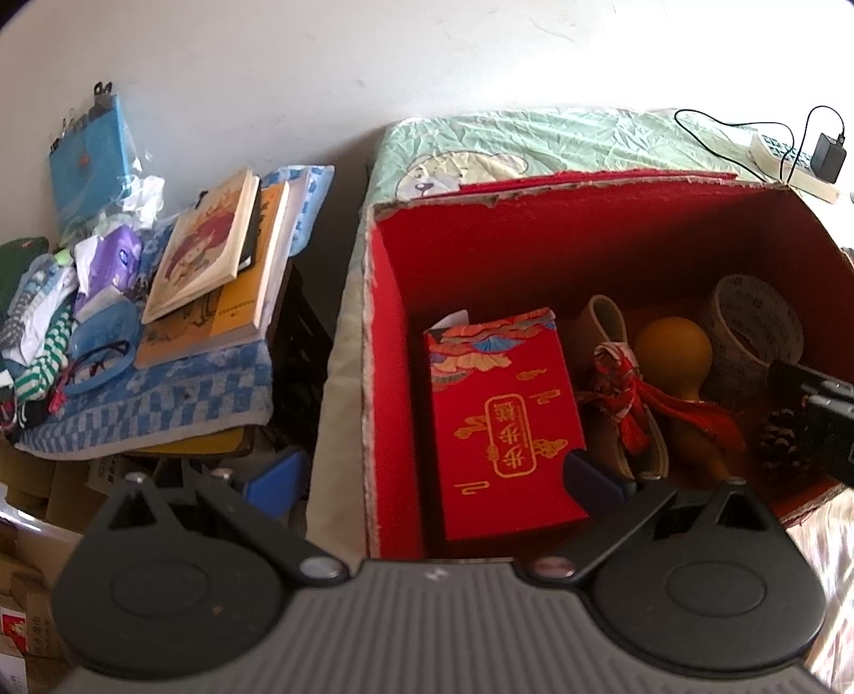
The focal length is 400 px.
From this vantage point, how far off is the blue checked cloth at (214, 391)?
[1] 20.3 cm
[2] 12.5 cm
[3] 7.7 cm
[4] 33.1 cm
4
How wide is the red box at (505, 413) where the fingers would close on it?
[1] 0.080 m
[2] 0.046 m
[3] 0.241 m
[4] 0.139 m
1
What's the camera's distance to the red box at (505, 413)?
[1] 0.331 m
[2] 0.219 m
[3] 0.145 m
2
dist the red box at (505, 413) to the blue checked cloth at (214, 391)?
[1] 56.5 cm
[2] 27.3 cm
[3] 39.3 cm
2
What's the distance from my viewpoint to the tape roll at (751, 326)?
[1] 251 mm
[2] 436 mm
1
